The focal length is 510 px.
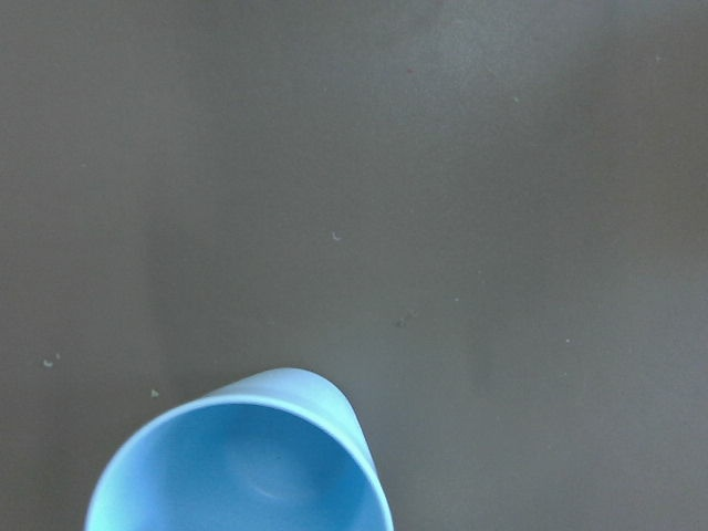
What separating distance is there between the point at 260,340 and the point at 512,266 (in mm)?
107

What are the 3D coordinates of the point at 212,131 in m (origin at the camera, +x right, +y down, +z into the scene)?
(-0.059, -0.055, 0.211)

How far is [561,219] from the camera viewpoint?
0.207 m

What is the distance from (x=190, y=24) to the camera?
0.211 meters

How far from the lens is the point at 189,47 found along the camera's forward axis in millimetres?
211

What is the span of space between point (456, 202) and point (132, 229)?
0.439ft

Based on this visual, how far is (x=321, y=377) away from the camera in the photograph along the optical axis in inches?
8.17

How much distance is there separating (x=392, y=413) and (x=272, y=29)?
0.541 feet

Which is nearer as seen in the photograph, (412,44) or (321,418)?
(321,418)

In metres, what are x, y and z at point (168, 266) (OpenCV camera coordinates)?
(-0.077, 0.001, 0.211)

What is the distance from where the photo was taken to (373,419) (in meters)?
0.209

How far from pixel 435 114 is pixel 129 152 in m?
0.127

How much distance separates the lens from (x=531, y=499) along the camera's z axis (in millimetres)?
207

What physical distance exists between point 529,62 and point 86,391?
0.226 meters

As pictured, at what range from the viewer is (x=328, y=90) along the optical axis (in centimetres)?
20.9

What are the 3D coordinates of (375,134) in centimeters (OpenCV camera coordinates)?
(0.8, -5.3, 20.9)

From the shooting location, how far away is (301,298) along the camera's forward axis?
21.0 cm

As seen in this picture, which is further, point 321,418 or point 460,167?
point 460,167

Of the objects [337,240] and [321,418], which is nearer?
[321,418]

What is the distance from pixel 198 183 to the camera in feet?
0.691

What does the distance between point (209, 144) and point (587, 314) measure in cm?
16.9
